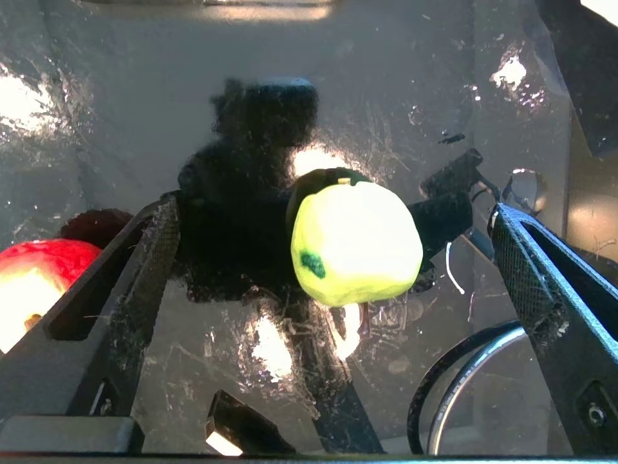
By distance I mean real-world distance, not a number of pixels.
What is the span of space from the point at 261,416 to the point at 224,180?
0.272ft

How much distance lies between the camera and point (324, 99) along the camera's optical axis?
0.12m

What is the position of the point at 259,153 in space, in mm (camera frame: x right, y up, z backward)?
(-14, 23, -122)

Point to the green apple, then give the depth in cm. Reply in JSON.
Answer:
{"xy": [355, 241], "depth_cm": 9.8}

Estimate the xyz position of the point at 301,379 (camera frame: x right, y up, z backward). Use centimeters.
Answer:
(-0.2, -5.0, -14.3)

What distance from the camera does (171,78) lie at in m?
0.12

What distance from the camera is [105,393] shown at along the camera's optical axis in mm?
71

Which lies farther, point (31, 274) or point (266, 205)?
point (266, 205)

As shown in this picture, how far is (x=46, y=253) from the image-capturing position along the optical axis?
0.10 meters

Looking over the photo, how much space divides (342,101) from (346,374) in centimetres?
8.9

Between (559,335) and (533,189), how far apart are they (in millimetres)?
63

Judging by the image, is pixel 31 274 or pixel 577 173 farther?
pixel 577 173

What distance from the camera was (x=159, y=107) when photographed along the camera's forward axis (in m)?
0.12

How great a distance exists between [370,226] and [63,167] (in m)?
0.09

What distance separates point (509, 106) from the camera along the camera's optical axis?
126mm

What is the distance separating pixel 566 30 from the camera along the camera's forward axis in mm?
122

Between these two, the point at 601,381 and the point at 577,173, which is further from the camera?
the point at 577,173

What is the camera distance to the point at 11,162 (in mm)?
116
